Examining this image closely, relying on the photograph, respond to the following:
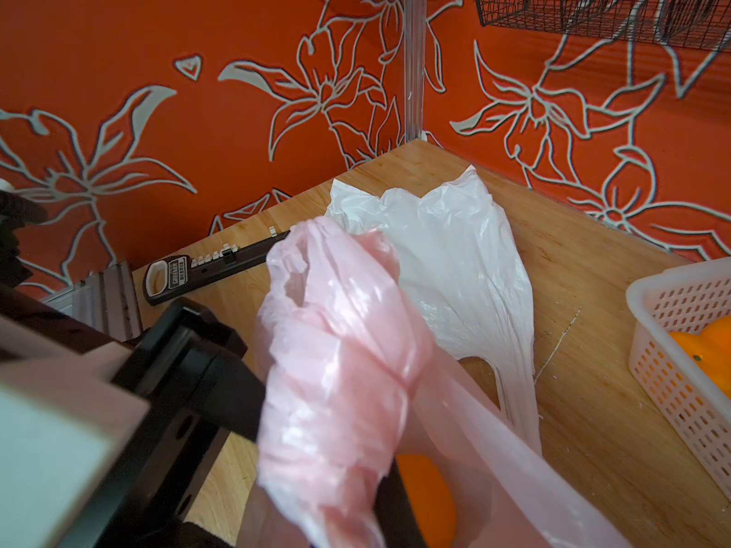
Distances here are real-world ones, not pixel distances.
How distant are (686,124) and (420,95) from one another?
1.741 ft

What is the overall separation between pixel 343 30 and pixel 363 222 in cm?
37.5

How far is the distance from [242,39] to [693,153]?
0.721 meters

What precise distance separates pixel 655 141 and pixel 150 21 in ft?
2.547

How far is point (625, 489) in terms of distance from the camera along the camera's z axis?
29.0 cm

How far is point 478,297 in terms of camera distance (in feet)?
1.341

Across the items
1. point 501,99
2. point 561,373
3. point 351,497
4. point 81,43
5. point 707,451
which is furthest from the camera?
point 501,99

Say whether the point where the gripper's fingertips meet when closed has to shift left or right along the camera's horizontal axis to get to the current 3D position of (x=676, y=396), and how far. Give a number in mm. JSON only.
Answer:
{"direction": "right", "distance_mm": 293}

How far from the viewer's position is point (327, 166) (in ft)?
2.492

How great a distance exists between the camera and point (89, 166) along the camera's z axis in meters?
0.497

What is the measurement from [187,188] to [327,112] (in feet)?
1.088

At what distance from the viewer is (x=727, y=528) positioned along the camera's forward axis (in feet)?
0.873

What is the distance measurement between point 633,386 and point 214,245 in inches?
26.39

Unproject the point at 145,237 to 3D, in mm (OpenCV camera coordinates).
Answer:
(-426, -67, 598)

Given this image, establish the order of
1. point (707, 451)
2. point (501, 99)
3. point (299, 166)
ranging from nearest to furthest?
point (707, 451)
point (501, 99)
point (299, 166)

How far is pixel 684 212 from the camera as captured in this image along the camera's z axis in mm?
460

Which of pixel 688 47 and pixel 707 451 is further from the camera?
pixel 688 47

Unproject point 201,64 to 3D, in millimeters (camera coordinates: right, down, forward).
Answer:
(-276, -330, 512)

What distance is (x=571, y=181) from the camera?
574 mm

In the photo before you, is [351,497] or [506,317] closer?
[351,497]

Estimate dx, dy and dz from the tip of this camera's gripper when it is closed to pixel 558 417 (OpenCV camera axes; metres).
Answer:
(0.210, 0.097, 0.240)

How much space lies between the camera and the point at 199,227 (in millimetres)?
650

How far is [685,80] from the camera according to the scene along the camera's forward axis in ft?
1.313

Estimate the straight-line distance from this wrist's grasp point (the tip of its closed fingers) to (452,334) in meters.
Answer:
0.327

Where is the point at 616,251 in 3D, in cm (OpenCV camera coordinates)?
(40.1, -3.4, 48.5)

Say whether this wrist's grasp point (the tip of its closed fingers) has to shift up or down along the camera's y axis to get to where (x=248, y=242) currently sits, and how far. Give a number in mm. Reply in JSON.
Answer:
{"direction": "up", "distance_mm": 106}

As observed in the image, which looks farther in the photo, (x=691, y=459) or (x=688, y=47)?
(x=688, y=47)
